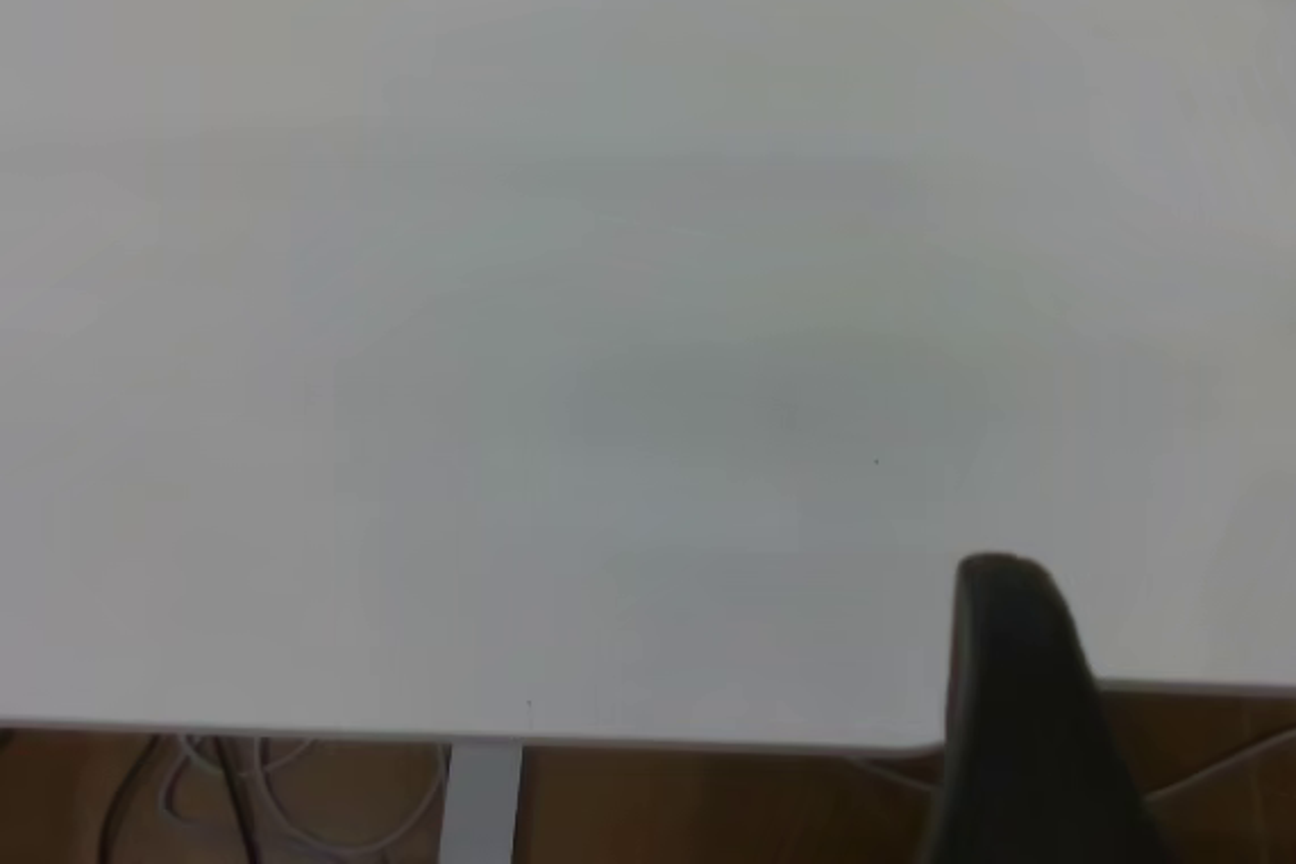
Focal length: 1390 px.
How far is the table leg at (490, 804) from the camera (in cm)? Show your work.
True span ≈ 6.7 cm
Edge pixels: (445, 799), (517, 808)
Span in pixels = √((517 − 445)² + (808 − 799)²) = 73 px
Distance from the camera = focal length × true span / span in pixels = 1390 × 6.7 / 73 = 127.6 cm
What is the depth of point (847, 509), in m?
0.487
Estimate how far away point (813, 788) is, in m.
1.253
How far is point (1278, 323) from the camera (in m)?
0.517
